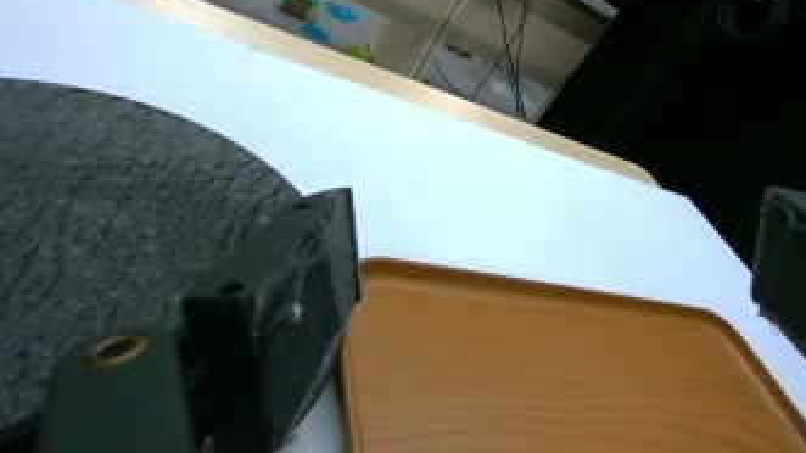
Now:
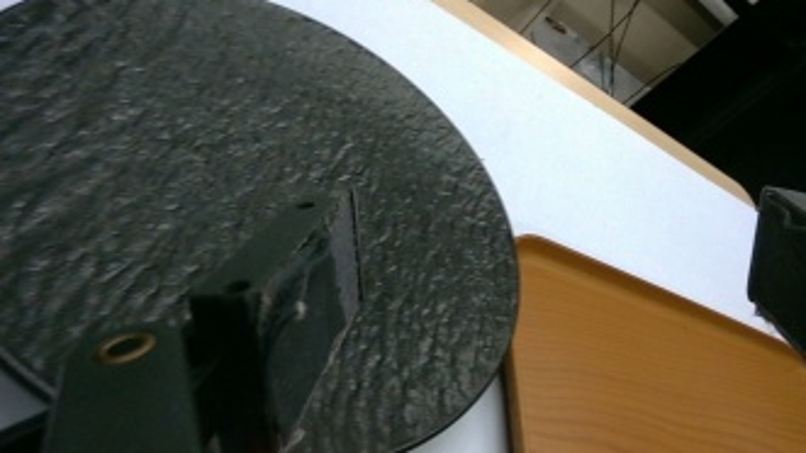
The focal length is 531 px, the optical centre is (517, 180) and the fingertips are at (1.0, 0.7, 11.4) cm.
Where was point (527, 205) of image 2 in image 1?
[378, 229]
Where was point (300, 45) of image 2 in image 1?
[73, 117]
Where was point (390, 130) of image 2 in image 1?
[194, 184]
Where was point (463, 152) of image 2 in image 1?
[283, 190]
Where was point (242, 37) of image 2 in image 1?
out of view
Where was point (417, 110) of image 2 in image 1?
[226, 159]
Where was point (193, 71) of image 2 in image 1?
out of view
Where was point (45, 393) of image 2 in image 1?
out of view
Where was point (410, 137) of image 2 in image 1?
[219, 187]
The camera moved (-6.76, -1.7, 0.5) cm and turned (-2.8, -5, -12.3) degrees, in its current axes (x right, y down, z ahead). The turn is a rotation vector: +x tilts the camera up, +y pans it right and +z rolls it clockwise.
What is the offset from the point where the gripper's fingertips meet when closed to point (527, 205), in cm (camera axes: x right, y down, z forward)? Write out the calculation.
In image 1: (378, 229)
Lens distortion: small
Without the rotation = (378, 229) rotated by (2.8, 5, 12.3) degrees = (422, 177)
Parallax in x = 422 - 527 = -105 px
Pixels from centre = 422 - 517 = -95 px
Depth = (focal length * move right - pixels from centre * move ahead) / parallax = (531 * (-6.76) - (-95) * 0.5) / (-105) = (-3589.56 - (-47.5)) / (-105) = -3542.06 / (-105) = 33.7 cm
Right of the camera = (x - centre x) * depth / focal length = (527 - 517) * 33.7 / 531 = 0.6 cm
Down from the camera = (y - centre y) * depth / focal length = (205 - 180) * 33.7 / 531 = 1.6 cm
From the fingertips = (right, down, depth) - fingertips = (0.6, 1.6, 33.7) - (1.0, 0.7, 11.4) = (-0.4, 0.9, 22.3) cm
If I closed now, would that point be between the fingertips? no
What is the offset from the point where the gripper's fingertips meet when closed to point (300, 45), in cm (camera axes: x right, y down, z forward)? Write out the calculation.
In image 1: (73, 117)
Lens distortion: small
Without the rotation = (73, 117) rotated by (2.8, 5, 12.3) degrees = (166, 12)
Parallax in x = 166 - 300 = -134 px
Pixels from centre = 166 - 517 = -351 px
Depth = (focal length * move right - pixels from centre * move ahead) / parallax = (531 * (-6.76) - (-351) * 0.5) / (-134) = (-3589.56 - (-175.5)) / (-134) = -3414.06 / (-134) = 25.5 cm
Right of the camera = (x - centre x) * depth / focal length = (300 - 517) * 25.5 / 531 = -10.4 cm
Down from the camera = (y - centre y) * depth / focal length = (45 - 180) * 25.5 / 531 = -6.5 cm
From the fingertips = (right, down, depth) - fingertips = (-10.4, -6.5, 25.5) - (1.0, 0.7, 11.4) = (-11.4, -7.2, 14.1) cm
If I closed now, would that point be between the fingertips? no
